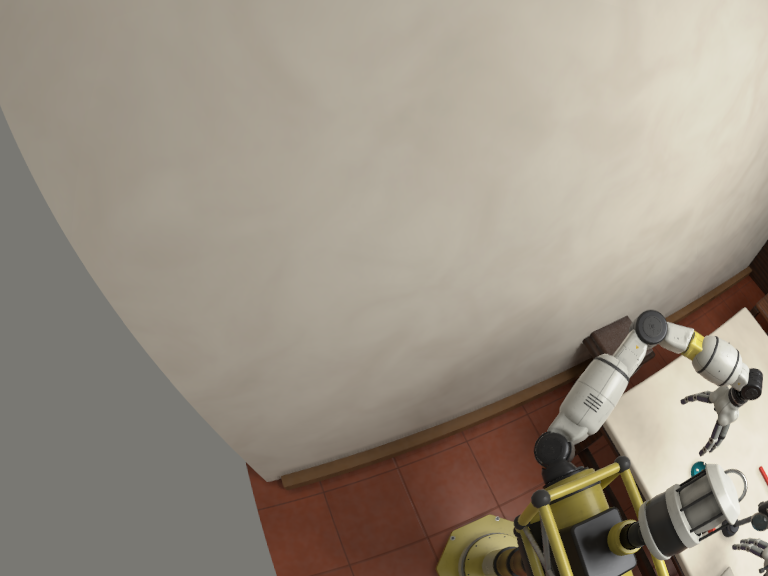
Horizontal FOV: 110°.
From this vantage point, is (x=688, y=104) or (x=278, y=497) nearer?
(x=688, y=104)

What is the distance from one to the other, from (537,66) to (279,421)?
1.474 metres

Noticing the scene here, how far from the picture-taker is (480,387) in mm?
2042

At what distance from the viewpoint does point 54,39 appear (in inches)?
14.45

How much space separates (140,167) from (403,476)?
2.072 m

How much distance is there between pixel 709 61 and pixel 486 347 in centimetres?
142.9

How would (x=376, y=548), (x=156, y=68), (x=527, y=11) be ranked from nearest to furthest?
(x=156, y=68) < (x=527, y=11) < (x=376, y=548)

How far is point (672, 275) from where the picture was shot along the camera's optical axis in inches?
82.10

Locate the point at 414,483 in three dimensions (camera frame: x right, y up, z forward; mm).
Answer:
(174, -1115, 2092)

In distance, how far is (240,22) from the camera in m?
0.487

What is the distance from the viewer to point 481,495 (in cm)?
204.0

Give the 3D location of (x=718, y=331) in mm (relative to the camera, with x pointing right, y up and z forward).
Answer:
(2060, -268, 1849)

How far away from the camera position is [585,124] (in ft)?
2.939

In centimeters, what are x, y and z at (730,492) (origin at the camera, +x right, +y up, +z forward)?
(75.9, -44.8, 55.8)

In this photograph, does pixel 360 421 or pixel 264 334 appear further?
pixel 360 421

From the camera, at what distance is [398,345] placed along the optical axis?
1.370 m

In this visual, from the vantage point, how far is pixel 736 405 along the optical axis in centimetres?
97.9

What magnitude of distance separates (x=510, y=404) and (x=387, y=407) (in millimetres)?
967

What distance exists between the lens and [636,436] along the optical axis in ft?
4.842

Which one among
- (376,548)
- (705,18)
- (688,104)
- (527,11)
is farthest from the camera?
(376,548)

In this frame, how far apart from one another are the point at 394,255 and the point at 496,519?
173.0 cm

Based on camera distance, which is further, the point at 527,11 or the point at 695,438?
the point at 695,438

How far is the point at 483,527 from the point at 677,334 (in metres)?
1.477
